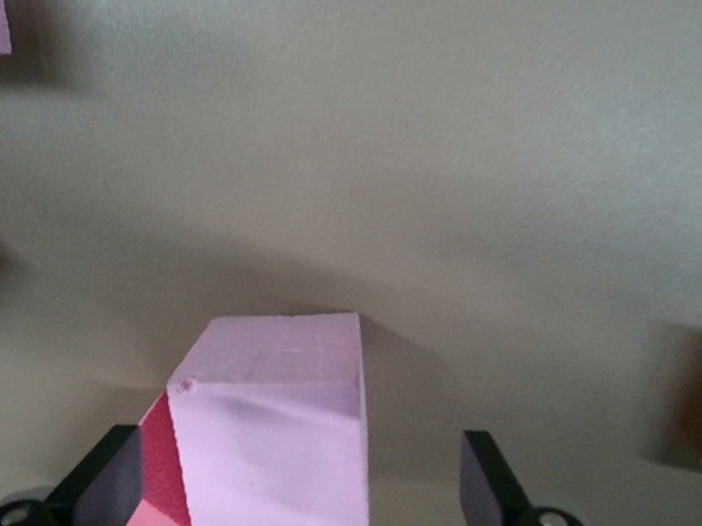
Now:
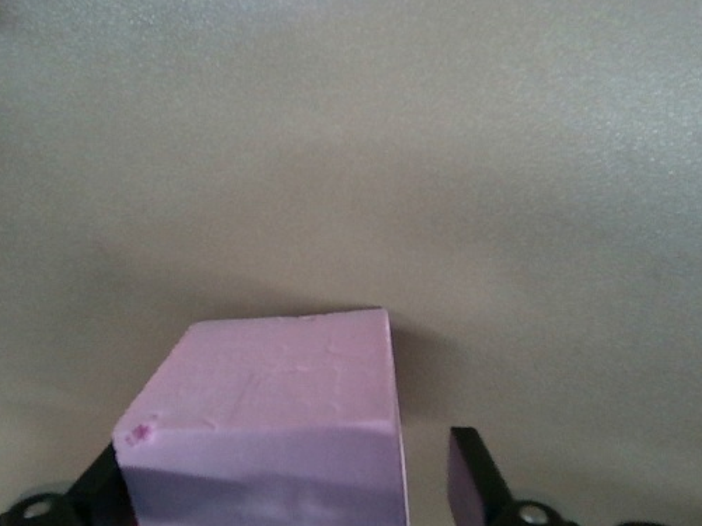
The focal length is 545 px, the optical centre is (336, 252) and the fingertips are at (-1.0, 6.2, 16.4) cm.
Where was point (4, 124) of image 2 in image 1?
[84, 165]
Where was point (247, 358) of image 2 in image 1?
[256, 342]
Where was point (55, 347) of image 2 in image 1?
[106, 331]
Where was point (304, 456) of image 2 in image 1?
[295, 404]
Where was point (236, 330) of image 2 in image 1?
[246, 323]
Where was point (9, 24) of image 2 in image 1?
[95, 95]
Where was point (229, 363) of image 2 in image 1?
[243, 345]
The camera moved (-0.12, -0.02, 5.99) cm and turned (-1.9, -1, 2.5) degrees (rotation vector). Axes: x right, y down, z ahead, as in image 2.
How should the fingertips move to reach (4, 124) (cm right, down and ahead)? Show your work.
Match in image 1: (84, 165)
Lens distortion: small
Without the rotation = (84, 165) rotated by (1.9, 1, -2.5) degrees = (90, 158)
Parallax in x = 90 - 4 = 86 px
Pixels from centre = 90 - 336 = -246 px
Depth = (focal length * move right - pixels from centre * move ahead) / parallax = (545 * (-0.12) - (-246) * 5.99) / 86 = (-65.4 - (-1473.54)) / 86 = 1408.14 / 86 = 16.4 cm
Right of the camera = (x - centre x) * depth / focal length = (4 - 336) * 16.4 / 545 = -10.0 cm
Down from the camera = (y - centre y) * depth / focal length = (124 - 252) * 16.4 / 545 = -3.9 cm
From the fingertips = (right, down, depth) - fingertips = (-10.0, -3.9, 16.4) - (-1.0, 6.2, 16.4) = (-9.0, -10.1, 0.0) cm
Is that point where the fingertips would close? no
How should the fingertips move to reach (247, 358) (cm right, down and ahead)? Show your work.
Match in image 1: (256, 342)
Lens distortion: small
Without the rotation = (256, 342) rotated by (1.9, 1, -2.5) degrees = (270, 327)
Parallax in y = 327 - 358 = -31 px
Pixels from centre = 327 - 252 = 75 px
Depth = (focal length * move down - pixels from centre * move ahead) / parallax = (545 * (-0.02) - 75 * 5.99) / (-31) = (-10.9 - 449.25) / (-31) = -460.15 / (-31) = 14.8 cm
Right of the camera = (x - centre x) * depth / focal length = (247 - 336) * 14.8 / 545 = -2.4 cm
Down from the camera = (y - centre y) * depth / focal length = (358 - 252) * 14.8 / 545 = 2.9 cm
From the fingertips = (right, down, depth) - fingertips = (-2.4, 2.9, 14.8) - (-1.0, 6.2, 16.4) = (-1.4, -3.3, -1.6) cm
Is that point where the fingertips would close? no
